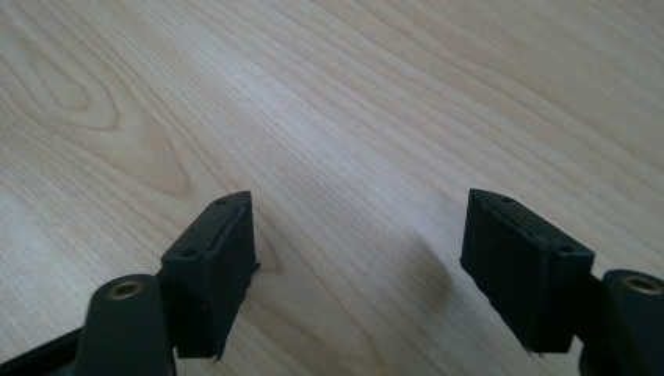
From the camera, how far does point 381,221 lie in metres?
0.120

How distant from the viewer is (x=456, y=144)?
0.136 m

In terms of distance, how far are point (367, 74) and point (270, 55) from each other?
0.135 feet

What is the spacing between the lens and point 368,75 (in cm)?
14.3

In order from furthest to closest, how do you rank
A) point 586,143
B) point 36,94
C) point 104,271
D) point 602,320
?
point 586,143, point 36,94, point 104,271, point 602,320

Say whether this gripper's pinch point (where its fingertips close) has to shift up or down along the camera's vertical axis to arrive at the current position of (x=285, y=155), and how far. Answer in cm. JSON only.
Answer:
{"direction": "up", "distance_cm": 1.8}

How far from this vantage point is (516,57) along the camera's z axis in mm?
158

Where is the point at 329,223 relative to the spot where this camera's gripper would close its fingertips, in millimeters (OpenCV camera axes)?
(-9, 6, 5)

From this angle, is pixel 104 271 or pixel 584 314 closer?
pixel 584 314

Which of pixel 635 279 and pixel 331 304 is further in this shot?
pixel 331 304

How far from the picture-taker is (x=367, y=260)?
0.114 meters

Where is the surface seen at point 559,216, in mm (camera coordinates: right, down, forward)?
(88, 11, 130)

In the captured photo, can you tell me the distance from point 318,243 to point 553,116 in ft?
0.384

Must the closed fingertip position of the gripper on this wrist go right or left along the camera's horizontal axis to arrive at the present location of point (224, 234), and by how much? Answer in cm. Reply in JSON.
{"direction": "left", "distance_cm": 3.1}

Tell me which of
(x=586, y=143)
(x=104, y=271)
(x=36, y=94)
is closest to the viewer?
(x=104, y=271)

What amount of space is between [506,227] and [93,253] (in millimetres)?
115

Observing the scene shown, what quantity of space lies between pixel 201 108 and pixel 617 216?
0.546 ft

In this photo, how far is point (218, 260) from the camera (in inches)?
2.60

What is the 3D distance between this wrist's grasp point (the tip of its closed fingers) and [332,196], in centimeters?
1.3

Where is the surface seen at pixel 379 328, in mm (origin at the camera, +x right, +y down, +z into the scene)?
(15, 44, 106)

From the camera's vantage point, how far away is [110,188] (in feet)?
0.366

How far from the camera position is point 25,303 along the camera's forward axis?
96 mm

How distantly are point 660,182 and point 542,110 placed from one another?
0.179 ft

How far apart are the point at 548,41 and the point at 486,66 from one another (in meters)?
0.041

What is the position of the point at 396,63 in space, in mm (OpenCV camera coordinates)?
(28, -54, 147)

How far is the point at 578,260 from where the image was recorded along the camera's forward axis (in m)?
0.062
